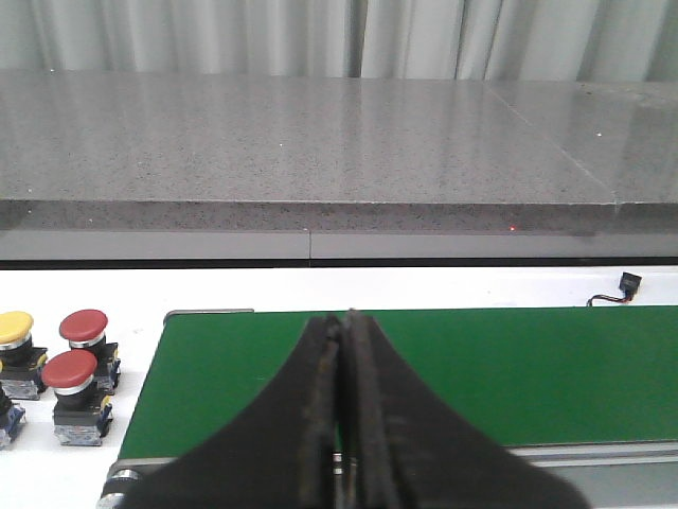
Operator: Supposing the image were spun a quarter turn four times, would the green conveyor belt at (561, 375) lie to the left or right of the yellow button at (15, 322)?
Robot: Right.
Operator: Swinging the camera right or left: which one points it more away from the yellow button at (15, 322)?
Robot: Right.
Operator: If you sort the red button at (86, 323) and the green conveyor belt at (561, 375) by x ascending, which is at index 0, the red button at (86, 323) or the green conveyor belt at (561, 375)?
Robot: The red button.
